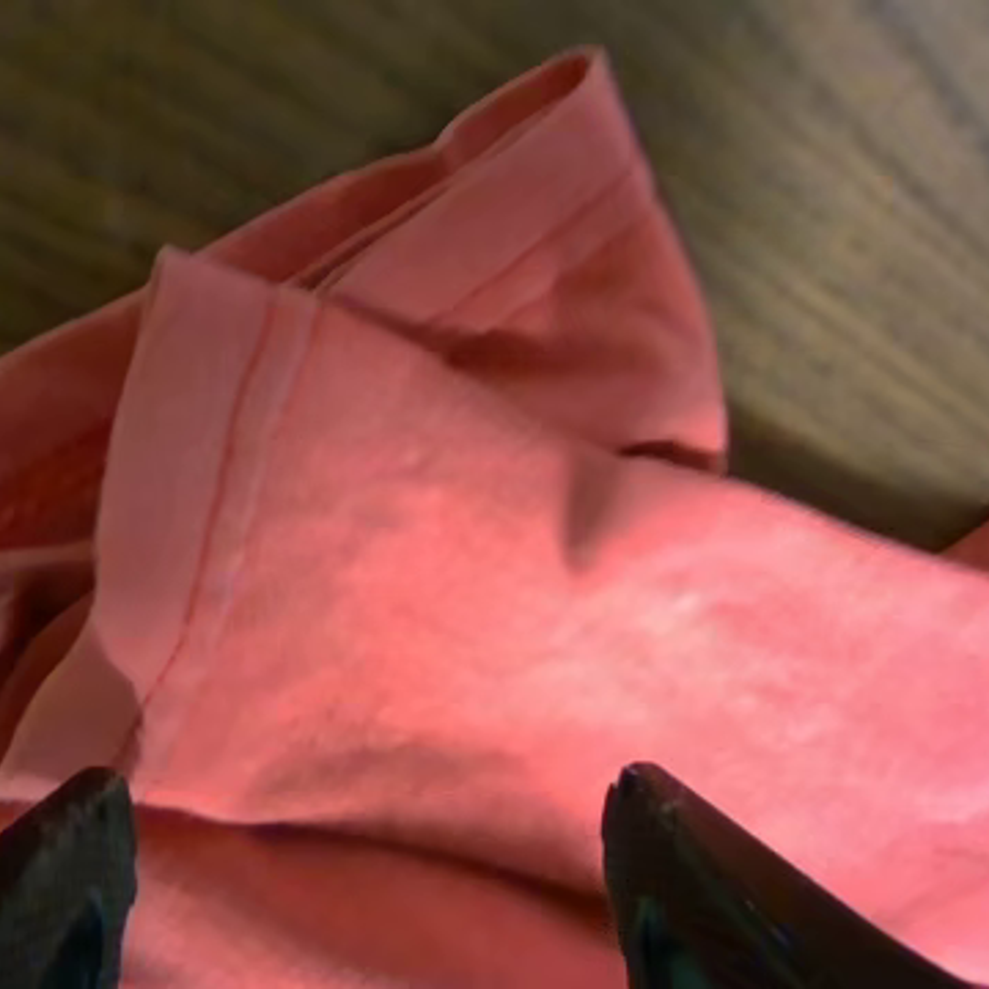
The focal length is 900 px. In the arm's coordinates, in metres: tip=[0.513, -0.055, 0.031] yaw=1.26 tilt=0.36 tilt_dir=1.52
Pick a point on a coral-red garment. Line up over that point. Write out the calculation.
Coral-red garment: pixel (270, 553)
Going straight down, the gripper lands at: (289, 668)
Gap right in the picture ~ -0.002 m
Gap up in the picture ~ 0.018 m
Picture right, in the arm's axes = (cos(yaw), sin(yaw)) = (cos(1.26), sin(1.26)) = (0.306, 0.952)
Picture up, in the arm's axes = (-sin(yaw), cos(yaw)) = (-0.952, 0.306)
Move = gap right * picture right + gap up * picture up = -0.002 * (0.306, 0.952) + 0.018 * (-0.952, 0.306) = (-0.018, 0.004) m
Target = tip + move = (0.513, -0.055) + (-0.018, 0.004) = (0.495, -0.051) m
Length of the move = sqrt((-0.018)**2 + 0.004**2) = 0.018 m
Lined up before the move (within 0.02 m)? 0.018 < 0.02, so yes
